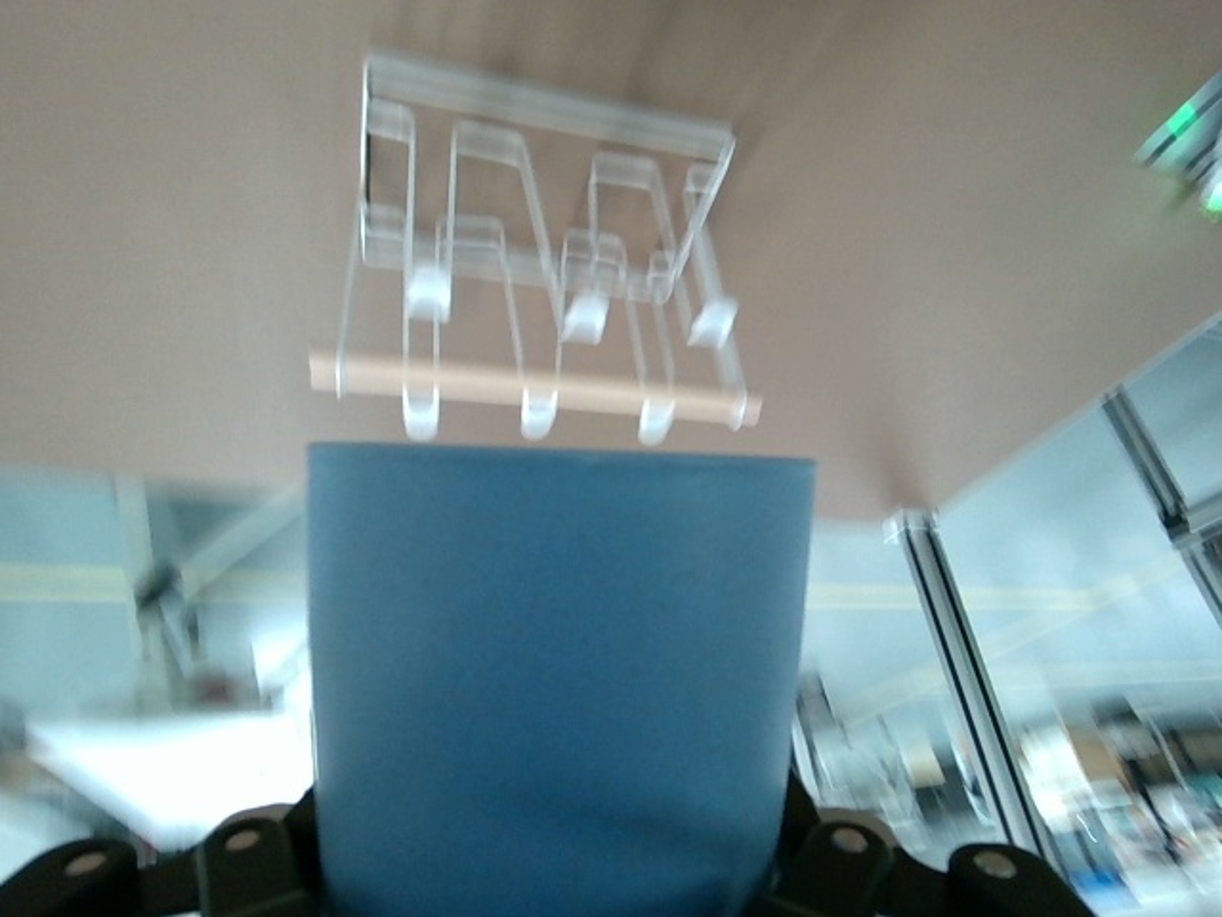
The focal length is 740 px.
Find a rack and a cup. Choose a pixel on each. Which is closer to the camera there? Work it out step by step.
Rack: at (545, 266), depth ≈ 55.2 cm
Cup: at (558, 669), depth ≈ 8.6 cm
Depths: 8.6 < 55.2
Closer: cup
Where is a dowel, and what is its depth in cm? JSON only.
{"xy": [537, 386], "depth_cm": 39.7}
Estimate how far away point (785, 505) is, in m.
0.09
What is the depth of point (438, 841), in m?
0.09
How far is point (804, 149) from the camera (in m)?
0.49
